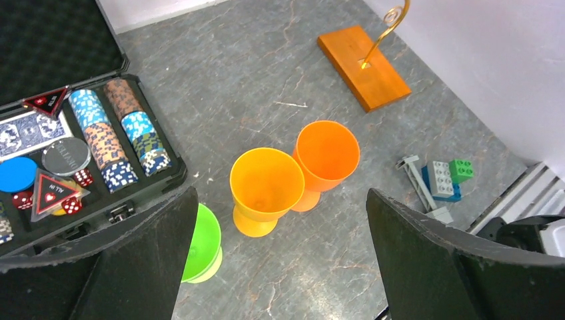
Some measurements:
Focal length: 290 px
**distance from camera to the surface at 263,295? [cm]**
42.9cm.

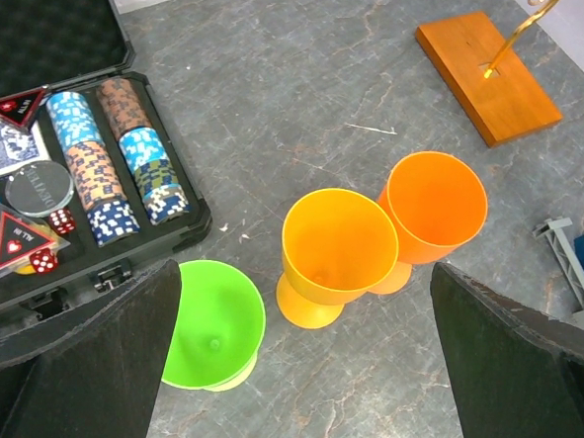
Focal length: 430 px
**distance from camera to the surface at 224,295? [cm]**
32.6cm.

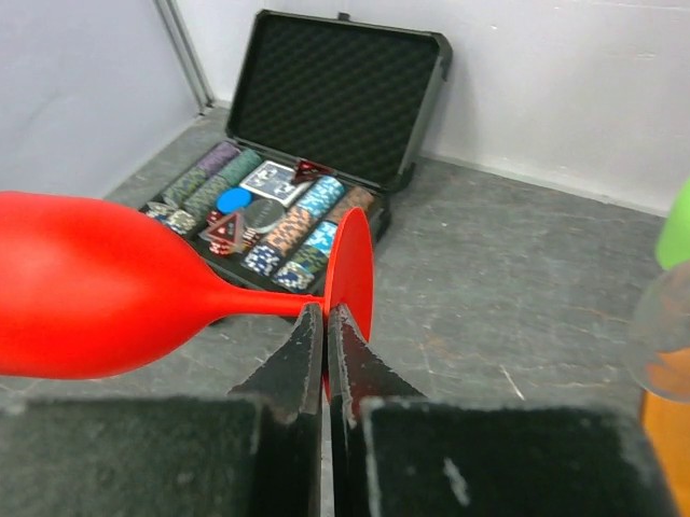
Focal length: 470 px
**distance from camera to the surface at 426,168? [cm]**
73.0cm.

